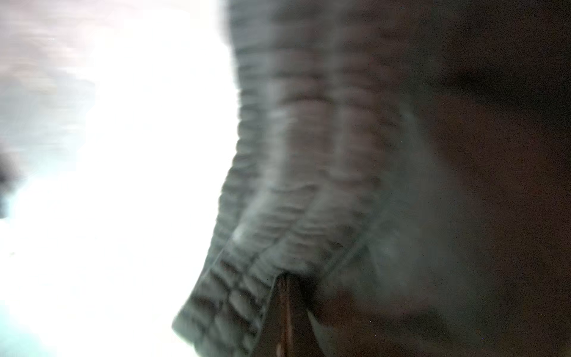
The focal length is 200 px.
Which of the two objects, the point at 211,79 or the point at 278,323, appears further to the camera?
the point at 211,79

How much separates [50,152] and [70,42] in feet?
0.236

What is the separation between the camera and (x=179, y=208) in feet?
0.381

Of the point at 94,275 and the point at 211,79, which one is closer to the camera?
the point at 211,79

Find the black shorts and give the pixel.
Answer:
(293,155)

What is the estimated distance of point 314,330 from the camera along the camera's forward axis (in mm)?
102

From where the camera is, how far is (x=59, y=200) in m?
0.145

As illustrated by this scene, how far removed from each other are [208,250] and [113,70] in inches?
4.20

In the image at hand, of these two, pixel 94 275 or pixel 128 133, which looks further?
pixel 94 275

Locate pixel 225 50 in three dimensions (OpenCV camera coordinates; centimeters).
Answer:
(-2.6, -5.3, 9.2)

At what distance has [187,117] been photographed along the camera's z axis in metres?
0.102

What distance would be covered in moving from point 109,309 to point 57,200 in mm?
86

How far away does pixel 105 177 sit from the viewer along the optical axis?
0.417ft

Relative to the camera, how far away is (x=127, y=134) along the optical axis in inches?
4.55

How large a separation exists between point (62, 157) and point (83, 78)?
55 mm

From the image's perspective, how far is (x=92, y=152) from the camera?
4.95 inches

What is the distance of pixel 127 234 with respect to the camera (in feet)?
0.435

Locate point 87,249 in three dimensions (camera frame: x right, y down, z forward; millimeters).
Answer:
(-143, 53, 147)
